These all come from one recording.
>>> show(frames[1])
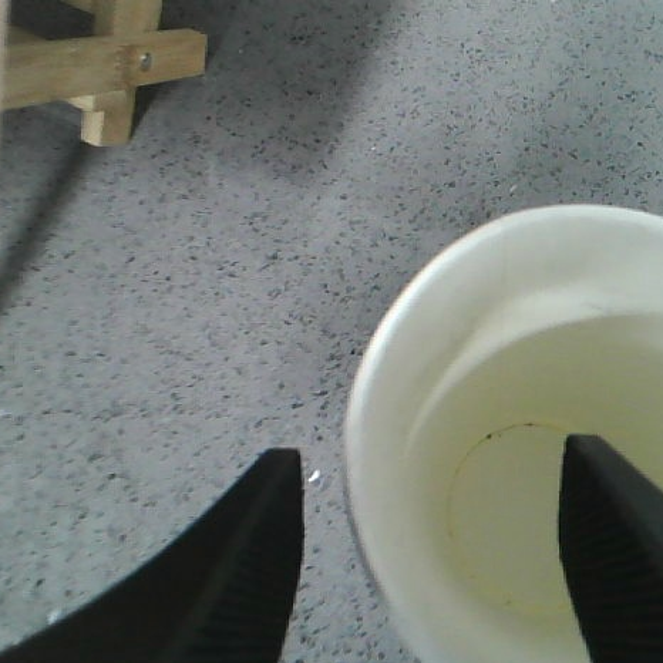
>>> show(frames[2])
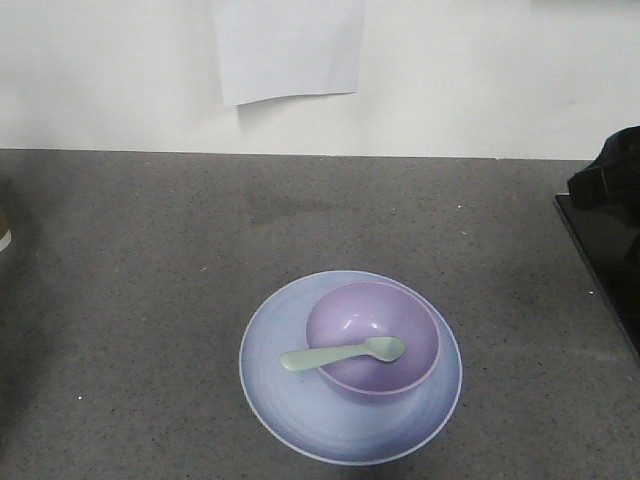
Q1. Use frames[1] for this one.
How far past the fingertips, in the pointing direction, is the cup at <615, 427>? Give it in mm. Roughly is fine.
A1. 67 mm

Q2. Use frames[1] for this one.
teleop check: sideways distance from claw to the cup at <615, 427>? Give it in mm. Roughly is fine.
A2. 53 mm to the right

